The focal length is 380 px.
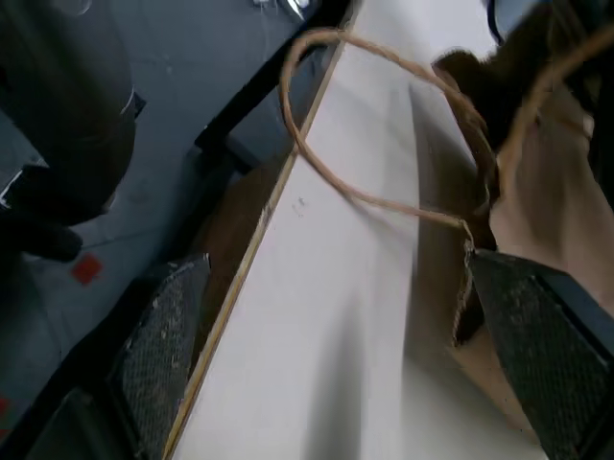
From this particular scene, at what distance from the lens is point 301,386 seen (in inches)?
4.55

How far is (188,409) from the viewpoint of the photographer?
0.092 meters

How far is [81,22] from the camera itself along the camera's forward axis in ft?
0.878

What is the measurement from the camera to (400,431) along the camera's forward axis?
136 millimetres

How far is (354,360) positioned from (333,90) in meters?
0.131

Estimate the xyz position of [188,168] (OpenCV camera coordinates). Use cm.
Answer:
(-27.0, -14.5, 90.6)

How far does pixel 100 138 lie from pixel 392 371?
13.11 inches

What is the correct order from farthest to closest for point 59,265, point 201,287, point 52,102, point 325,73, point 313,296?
point 59,265, point 52,102, point 325,73, point 313,296, point 201,287

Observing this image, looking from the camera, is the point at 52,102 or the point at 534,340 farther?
the point at 52,102

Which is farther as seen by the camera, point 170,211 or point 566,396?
point 170,211

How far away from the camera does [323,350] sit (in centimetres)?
12.7

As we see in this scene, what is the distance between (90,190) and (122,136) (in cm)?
11.9

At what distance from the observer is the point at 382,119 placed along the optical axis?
219mm

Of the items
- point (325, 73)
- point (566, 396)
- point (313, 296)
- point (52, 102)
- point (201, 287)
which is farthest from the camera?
point (52, 102)

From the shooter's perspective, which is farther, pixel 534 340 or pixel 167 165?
pixel 167 165

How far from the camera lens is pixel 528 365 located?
0.254 feet

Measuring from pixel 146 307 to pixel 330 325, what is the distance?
7.7 centimetres

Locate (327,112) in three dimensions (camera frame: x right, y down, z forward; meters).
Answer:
(0.012, -0.056, 0.182)

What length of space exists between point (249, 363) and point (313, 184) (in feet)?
0.248

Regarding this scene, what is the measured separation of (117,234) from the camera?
781 mm

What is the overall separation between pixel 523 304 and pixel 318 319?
0.067 metres

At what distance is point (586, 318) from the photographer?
65 mm

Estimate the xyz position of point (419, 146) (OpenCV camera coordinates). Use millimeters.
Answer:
(74, -52, 237)
